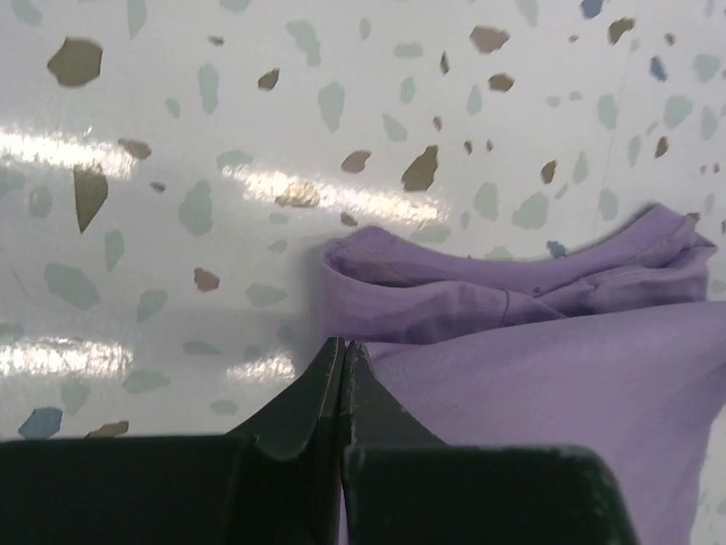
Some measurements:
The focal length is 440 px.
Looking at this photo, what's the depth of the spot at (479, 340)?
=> About 21.4 cm.
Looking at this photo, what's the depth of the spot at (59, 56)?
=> About 15.3 cm.
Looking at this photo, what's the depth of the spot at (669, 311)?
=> About 25.4 cm.
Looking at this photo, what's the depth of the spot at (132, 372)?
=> About 17.6 cm.
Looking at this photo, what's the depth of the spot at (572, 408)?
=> About 24.3 cm.
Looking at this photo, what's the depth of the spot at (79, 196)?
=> About 16.1 cm.
